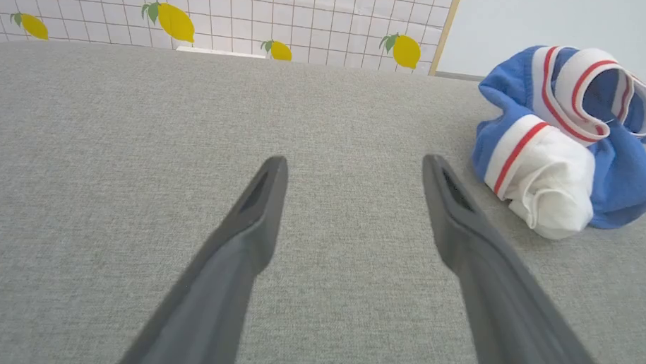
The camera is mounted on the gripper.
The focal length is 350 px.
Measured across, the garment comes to 4 inches.
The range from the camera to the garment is 8 inches.
